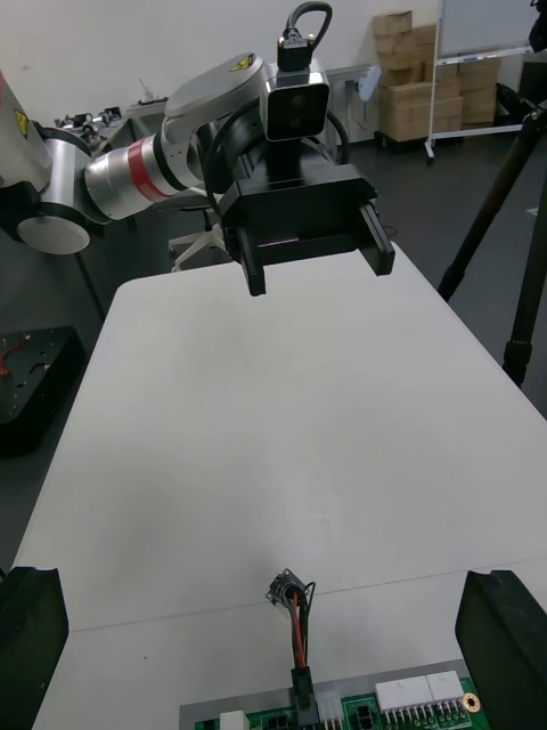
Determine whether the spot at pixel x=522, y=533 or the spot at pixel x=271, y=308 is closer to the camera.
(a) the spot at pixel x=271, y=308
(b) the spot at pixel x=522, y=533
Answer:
(b) the spot at pixel x=522, y=533
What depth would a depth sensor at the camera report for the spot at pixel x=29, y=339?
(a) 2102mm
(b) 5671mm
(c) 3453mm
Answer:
(a) 2102mm
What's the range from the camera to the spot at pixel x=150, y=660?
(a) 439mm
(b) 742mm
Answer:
(a) 439mm
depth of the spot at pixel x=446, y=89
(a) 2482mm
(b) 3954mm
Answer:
(b) 3954mm
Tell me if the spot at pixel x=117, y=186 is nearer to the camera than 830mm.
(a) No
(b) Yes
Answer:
(b) Yes
